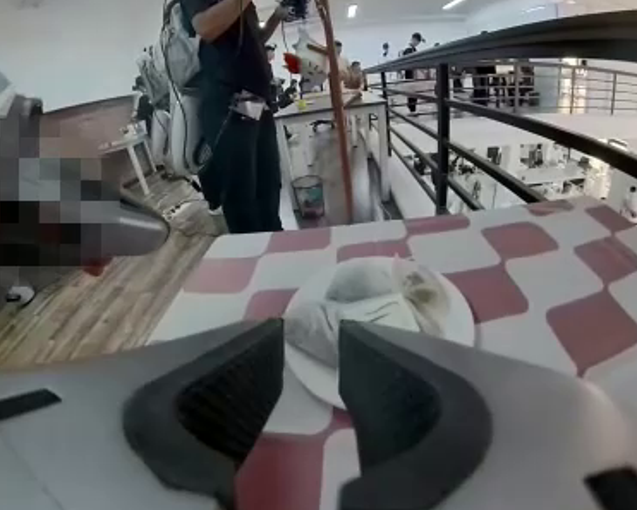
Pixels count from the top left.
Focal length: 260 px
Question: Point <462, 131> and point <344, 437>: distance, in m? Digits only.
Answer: 4.33

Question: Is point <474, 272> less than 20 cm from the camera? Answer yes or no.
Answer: no

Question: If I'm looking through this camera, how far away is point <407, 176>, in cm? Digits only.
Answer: 195

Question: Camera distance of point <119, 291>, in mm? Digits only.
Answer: 1528

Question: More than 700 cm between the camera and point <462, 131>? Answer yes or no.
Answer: no

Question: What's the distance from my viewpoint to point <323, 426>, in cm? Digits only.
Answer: 16

